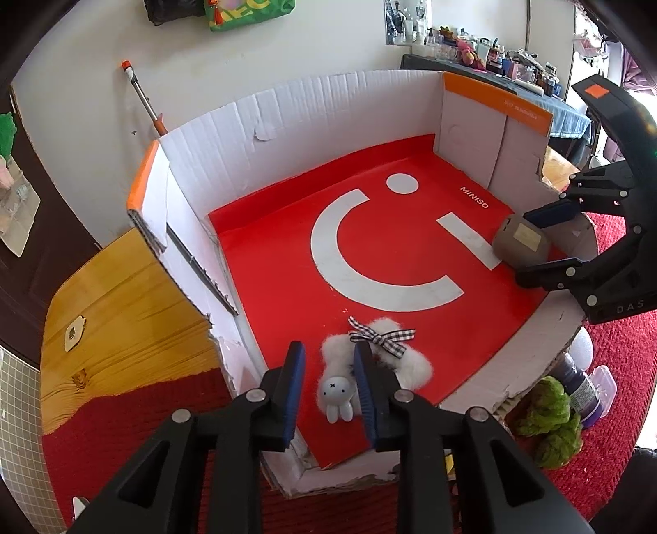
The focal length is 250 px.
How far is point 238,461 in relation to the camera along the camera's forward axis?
0.049 metres

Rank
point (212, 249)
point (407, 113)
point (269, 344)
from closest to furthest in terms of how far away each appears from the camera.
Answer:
point (269, 344) < point (212, 249) < point (407, 113)

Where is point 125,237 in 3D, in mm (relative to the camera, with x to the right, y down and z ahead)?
(-273, -64, 251)

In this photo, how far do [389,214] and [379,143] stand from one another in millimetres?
82

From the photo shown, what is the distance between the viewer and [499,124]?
0.157 meters

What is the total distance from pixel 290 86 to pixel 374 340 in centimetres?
18.9

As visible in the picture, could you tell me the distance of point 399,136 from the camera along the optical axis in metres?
0.221

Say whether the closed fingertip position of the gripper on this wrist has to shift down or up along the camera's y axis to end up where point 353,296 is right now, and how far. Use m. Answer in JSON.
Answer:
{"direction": "up", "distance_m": 0.027}

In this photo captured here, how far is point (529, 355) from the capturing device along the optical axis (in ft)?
0.324

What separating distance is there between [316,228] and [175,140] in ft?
0.434

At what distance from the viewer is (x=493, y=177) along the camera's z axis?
20.2cm

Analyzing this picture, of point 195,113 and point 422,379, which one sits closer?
point 422,379

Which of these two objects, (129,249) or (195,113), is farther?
(195,113)

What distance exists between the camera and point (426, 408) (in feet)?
0.229

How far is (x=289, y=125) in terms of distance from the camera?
6.72 inches

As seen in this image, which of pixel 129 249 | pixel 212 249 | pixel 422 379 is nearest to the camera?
pixel 422 379

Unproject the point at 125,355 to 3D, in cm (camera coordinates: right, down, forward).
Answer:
(-17.8, 6.1, 16.1)

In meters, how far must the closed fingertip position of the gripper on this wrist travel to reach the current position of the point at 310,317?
0.035

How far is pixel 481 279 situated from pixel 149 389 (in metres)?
0.255

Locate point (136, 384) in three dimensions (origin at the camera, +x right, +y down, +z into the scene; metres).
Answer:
(-0.154, 0.079, 0.146)

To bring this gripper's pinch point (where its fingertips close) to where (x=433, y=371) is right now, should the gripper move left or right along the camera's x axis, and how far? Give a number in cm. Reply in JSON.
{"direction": "right", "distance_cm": 5.9}

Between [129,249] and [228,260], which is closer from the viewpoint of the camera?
[228,260]

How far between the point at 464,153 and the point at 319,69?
40.11 inches

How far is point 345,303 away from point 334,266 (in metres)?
0.031

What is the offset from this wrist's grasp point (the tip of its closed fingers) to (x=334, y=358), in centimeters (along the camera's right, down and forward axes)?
(0.3, 0.2, -0.6)

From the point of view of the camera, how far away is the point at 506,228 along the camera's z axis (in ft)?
0.516

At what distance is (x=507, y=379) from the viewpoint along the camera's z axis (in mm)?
95
